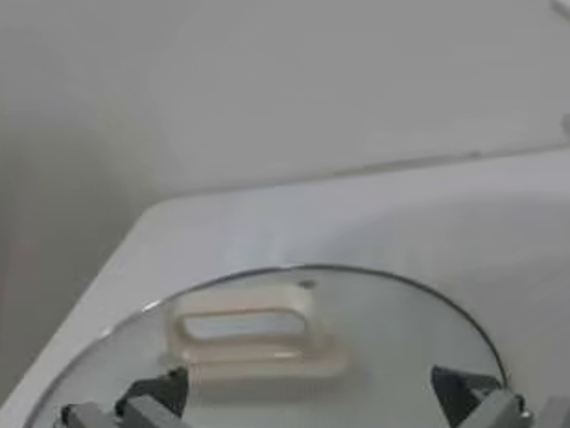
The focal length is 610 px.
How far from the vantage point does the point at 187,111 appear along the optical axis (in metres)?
0.663

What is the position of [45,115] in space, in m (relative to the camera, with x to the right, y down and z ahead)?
(-0.270, -0.110, 0.683)

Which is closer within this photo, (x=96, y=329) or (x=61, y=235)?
(x=96, y=329)

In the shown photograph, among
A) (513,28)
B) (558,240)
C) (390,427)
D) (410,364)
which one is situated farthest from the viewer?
(513,28)

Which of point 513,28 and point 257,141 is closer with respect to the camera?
point 513,28

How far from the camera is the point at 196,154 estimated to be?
682mm

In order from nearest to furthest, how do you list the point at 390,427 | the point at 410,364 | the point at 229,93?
the point at 390,427 < the point at 410,364 < the point at 229,93

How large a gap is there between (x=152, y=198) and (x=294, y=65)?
0.744ft

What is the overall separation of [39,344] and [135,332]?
447 mm

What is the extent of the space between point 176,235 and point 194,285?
0.112 meters

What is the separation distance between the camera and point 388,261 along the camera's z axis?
0.477m

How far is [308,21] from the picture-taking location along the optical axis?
0.610 meters

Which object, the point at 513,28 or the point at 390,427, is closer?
the point at 390,427

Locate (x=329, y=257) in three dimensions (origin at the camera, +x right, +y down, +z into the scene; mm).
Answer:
(36, 36, 502)

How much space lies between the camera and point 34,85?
0.670 metres

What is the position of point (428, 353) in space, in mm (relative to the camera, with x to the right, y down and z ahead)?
(86, 83, 363)

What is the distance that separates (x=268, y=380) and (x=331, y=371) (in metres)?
0.052

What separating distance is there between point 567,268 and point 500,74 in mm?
258

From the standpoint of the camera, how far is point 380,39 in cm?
60.8

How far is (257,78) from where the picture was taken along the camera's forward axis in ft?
2.097

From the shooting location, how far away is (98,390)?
385mm

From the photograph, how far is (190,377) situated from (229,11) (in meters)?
0.403

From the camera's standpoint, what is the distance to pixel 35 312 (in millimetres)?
797
